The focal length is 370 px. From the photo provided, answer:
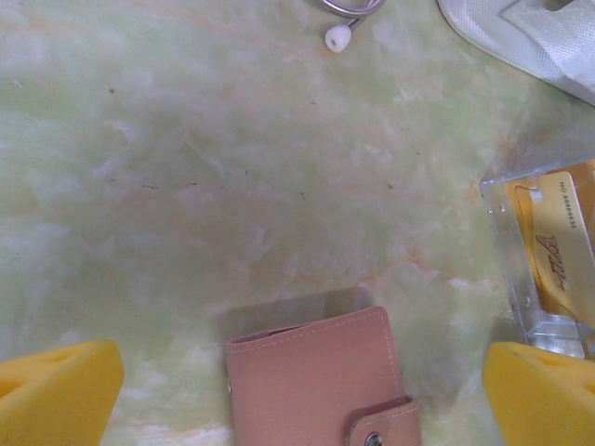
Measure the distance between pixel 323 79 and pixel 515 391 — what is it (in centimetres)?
15.8

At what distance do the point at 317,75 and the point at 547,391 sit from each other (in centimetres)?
16.2

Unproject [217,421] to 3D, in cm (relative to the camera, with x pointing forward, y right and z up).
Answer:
(14.4, -3.2, -7.9)

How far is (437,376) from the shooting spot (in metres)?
0.195

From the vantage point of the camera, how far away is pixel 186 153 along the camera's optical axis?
5.99 inches

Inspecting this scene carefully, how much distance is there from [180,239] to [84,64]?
3.01 inches

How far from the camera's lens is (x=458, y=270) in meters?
0.212

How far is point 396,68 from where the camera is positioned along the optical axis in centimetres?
21.0

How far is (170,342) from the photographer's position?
141mm

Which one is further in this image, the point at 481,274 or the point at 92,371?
the point at 481,274

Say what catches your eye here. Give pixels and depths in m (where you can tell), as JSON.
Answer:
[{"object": "wallet", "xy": [321, 383], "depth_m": 0.147}, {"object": "clear box", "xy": [507, 199]}, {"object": "table", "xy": [187, 186], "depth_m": 0.151}]

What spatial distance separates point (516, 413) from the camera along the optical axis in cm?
8.0

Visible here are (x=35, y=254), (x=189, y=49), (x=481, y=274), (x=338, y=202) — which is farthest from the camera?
(x=481, y=274)

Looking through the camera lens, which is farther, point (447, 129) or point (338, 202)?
point (447, 129)

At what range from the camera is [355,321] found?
6.33 inches

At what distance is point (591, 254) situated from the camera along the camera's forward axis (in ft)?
0.613

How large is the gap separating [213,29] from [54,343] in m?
0.142

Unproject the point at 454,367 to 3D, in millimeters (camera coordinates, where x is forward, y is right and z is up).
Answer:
(201, 87, -80)
